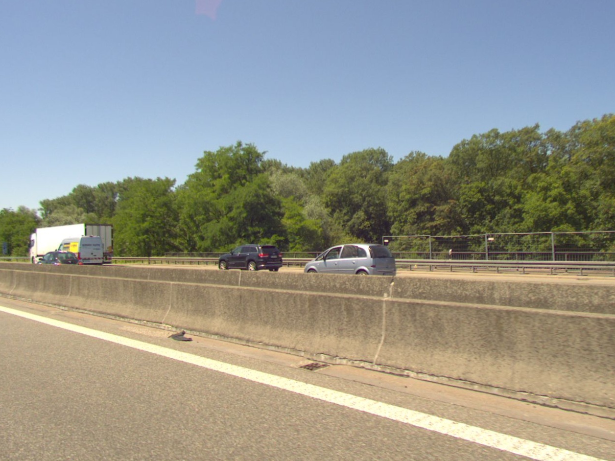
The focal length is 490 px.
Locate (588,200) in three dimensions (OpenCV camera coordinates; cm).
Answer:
(3433, -360, 5862)

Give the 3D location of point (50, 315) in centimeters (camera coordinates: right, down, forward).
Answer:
(-604, 195, 1167)

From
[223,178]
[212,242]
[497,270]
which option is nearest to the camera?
[497,270]

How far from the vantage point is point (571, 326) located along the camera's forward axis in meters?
4.46

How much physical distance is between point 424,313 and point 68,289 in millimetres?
10667

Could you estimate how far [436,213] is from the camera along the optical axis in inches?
2732

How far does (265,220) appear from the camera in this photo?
5206cm

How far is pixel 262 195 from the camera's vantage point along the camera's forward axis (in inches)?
2068

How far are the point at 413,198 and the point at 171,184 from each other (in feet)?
122

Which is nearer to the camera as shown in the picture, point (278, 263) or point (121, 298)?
point (121, 298)

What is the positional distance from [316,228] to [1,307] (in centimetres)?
4259

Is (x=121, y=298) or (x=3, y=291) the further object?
(x=3, y=291)

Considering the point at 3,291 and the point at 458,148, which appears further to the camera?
the point at 458,148

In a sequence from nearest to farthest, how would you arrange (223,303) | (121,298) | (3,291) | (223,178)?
(223,303), (121,298), (3,291), (223,178)

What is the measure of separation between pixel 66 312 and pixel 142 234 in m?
52.8

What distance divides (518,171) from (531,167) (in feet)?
21.9

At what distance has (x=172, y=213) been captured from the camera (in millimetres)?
67573

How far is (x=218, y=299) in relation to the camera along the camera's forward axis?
328 inches

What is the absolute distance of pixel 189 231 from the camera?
54.8 m

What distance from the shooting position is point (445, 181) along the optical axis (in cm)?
7060

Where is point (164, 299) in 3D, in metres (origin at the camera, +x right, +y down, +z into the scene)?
(-2.78, 1.30, 9.59)

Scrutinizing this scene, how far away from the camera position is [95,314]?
36.8ft

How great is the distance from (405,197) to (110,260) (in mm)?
46857
